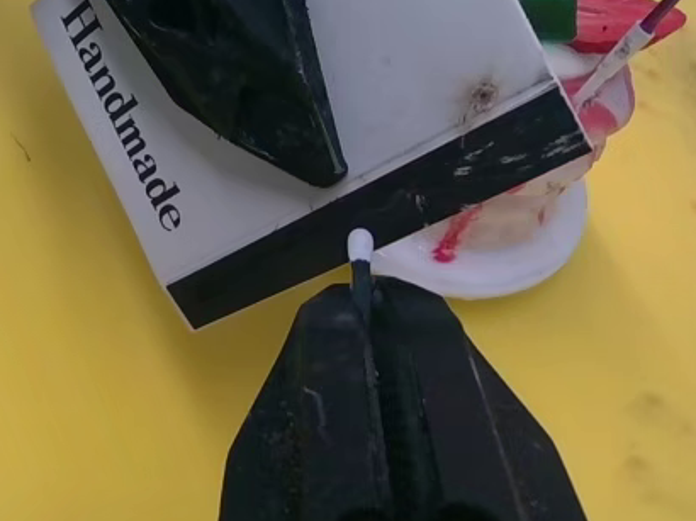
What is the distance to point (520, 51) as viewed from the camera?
0.102m

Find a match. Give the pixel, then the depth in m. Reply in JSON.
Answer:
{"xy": [359, 263], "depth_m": 0.102}

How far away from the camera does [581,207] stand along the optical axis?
0.801 ft

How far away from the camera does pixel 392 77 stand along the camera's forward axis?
0.353ft

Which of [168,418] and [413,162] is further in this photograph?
[168,418]

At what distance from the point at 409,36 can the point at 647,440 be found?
0.537ft

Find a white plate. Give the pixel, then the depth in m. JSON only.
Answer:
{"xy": [511, 263], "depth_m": 0.221}

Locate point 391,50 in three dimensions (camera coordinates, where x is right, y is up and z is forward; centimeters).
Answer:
(0.7, 3.4, 10.7)

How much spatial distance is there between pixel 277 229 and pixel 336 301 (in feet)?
0.119

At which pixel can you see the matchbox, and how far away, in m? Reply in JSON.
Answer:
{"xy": [398, 16], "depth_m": 0.105}

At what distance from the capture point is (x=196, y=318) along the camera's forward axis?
13.7 centimetres

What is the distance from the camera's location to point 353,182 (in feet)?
0.375

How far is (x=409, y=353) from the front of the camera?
7.7 centimetres

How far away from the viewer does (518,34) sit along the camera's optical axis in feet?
0.331

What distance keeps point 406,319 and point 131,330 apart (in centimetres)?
11.4

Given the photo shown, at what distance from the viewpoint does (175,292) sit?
0.446ft

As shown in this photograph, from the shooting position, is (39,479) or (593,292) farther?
(593,292)

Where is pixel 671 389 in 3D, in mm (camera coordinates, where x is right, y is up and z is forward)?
(107, -43, 227)

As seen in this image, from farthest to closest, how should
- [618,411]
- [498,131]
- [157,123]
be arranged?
[618,411] → [157,123] → [498,131]
